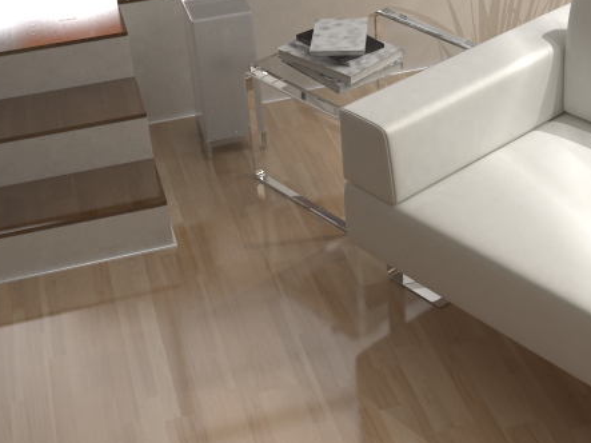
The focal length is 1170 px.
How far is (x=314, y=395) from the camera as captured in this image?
279cm

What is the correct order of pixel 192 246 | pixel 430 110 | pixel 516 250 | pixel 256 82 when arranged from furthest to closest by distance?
1. pixel 256 82
2. pixel 192 246
3. pixel 430 110
4. pixel 516 250

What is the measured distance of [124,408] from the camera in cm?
281

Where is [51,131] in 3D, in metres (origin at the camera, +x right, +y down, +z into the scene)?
(-0.69, -0.26, 3.35)

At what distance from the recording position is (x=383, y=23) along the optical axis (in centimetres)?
356

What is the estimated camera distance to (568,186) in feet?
8.91

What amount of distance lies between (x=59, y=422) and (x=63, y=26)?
1.33 metres

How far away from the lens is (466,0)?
13.2ft

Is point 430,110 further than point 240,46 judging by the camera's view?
No

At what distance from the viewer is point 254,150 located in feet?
11.7

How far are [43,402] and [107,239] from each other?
583 mm

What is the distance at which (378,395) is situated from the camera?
277 cm

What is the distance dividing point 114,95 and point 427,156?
1154mm

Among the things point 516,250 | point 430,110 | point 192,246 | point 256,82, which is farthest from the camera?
point 256,82

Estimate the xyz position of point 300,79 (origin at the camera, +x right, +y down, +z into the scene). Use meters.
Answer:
(0.02, -0.40, 3.28)

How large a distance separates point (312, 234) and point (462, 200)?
2.37 ft

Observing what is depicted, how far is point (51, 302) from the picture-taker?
3.18 meters

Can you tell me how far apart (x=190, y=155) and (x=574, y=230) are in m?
1.56

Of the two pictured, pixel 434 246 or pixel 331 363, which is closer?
pixel 434 246

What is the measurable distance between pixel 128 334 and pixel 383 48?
3.44ft

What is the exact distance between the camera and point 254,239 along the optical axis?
3348 mm

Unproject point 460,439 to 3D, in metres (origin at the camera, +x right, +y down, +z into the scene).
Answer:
(0.37, 0.49, 2.63)

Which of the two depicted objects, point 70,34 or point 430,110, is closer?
point 430,110
